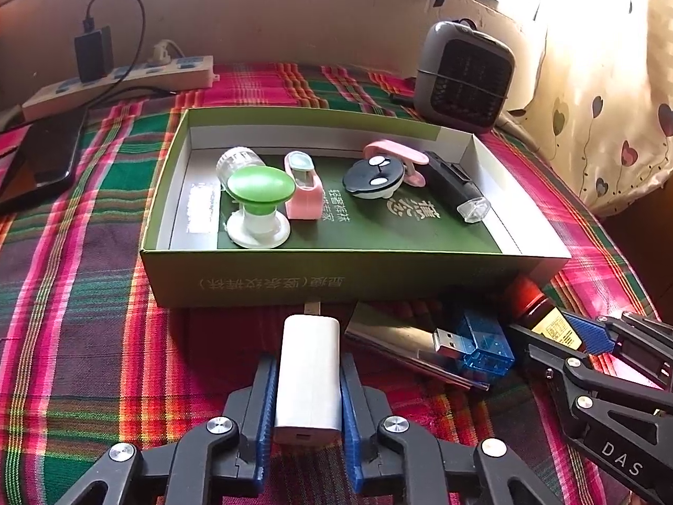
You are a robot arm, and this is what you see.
Input: Were the photo printed and hung upside down on a wall, which of the white charger or the pink clip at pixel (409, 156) would be seen nearer the ceiling?
Output: The white charger
Input: If the black phone slides left in the image, does the sideways gap between it and the white charger get smaller?
Output: No
Input: If this photo were rotated 360 degrees, which side would the black phone be on, right or left?
Output: Left
Input: Does a push to the right in the image carry the white charger away from or toward the pink clip?
Output: Toward
